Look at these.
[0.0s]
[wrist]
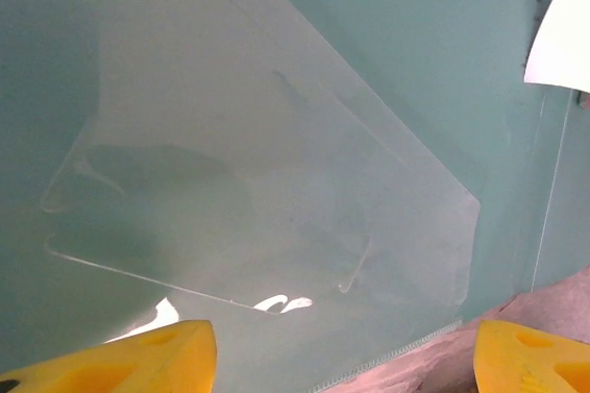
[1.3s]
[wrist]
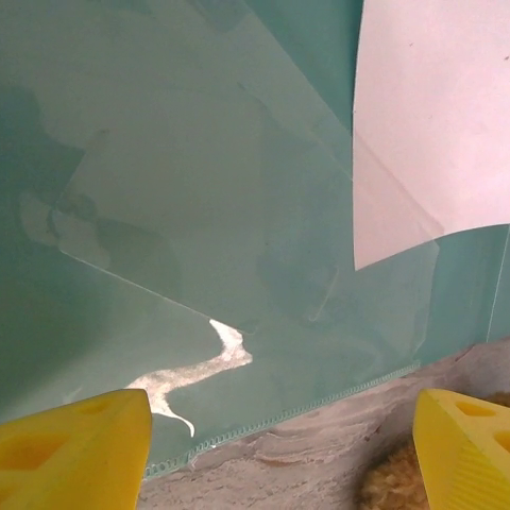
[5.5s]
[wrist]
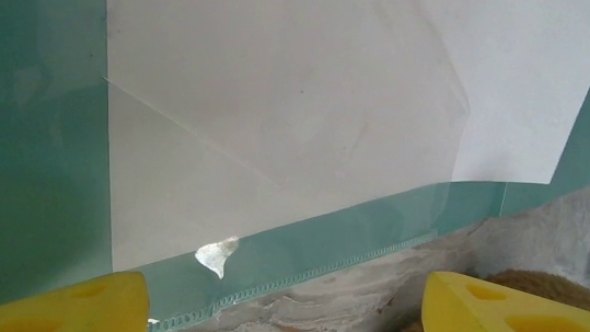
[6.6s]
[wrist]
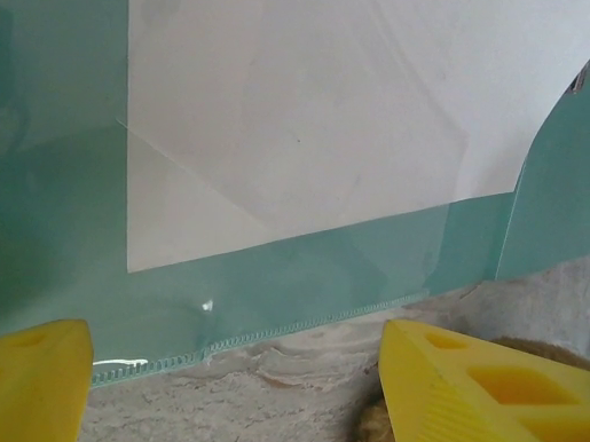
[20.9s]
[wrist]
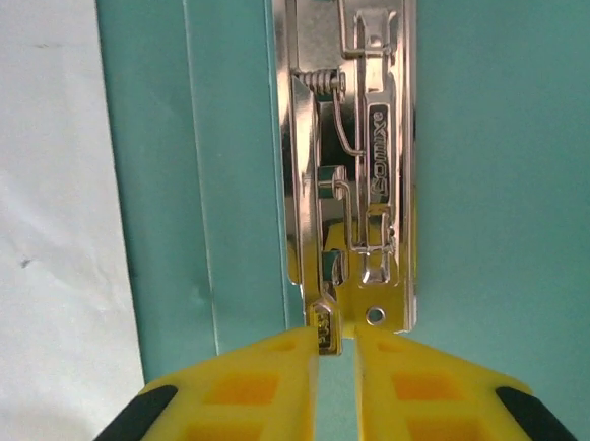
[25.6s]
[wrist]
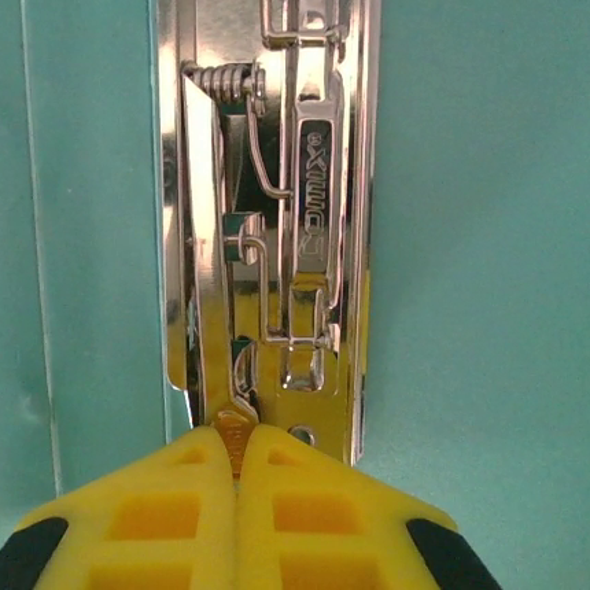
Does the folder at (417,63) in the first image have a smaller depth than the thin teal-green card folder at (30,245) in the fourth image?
no
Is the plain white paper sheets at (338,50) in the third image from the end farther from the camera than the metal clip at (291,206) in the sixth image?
yes
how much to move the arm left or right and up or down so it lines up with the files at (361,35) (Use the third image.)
right by 1.0 inches, up by 1.5 inches
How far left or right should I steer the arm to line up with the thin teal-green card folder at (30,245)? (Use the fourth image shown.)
left by 1.9 inches
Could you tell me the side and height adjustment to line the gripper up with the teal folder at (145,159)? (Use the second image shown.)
left by 1.4 inches, up by 1.9 inches
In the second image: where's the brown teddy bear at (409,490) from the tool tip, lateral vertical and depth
right by 2.3 inches, down by 4.0 inches, forward by 2.1 inches
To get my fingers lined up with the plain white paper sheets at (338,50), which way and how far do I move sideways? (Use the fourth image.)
right by 1.3 inches
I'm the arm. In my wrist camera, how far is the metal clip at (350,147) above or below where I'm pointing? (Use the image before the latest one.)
up by 1.6 inches
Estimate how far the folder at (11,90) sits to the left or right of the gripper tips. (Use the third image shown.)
left by 2.2 inches
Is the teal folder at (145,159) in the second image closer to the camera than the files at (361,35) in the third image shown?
yes
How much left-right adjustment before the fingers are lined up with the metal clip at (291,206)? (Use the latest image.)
right by 0.3 inches
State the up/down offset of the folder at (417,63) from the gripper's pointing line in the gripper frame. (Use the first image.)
up by 2.0 inches
